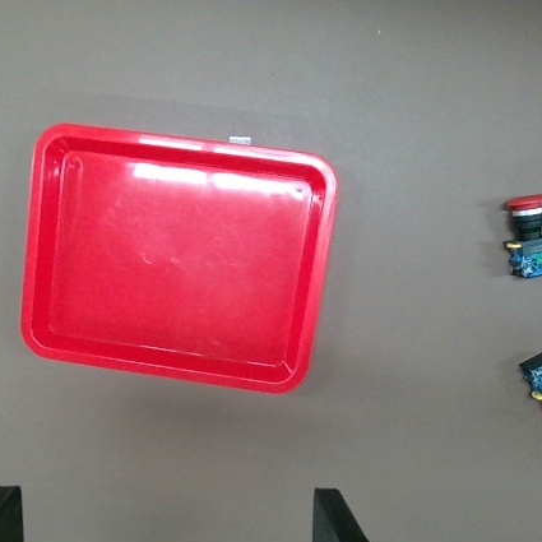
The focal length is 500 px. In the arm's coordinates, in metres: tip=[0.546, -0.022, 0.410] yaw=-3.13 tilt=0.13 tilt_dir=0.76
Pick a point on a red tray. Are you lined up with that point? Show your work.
Red tray: pixel (177, 249)
Spot straight below the gripper: (227, 300)
Gap right in the picture ≈ -0.055 m
Gap up in the picture ≈ 0.060 m
Picture right, in the arm's axes = (cos(yaw), sin(yaw)) = (cos(-3.13), sin(-3.13)) = (-1.000, -0.012)
Picture up, in the arm's axes = (-sin(yaw), cos(yaw)) = (0.012, -1.000)
Move = gap right × picture right + gap up × picture up = -0.055 × (-1.000, -0.012) + 0.060 × (0.012, -1.000) = (0.056, -0.059) m
Target = tip + move = (0.546, -0.022) + (0.056, -0.059) = (0.602, -0.081) m
Length of the move = √(0.056² + (-0.059)²) = 0.081 m
Lined up (within 0.02 m)? 0.081 ≥ 0.02, so no
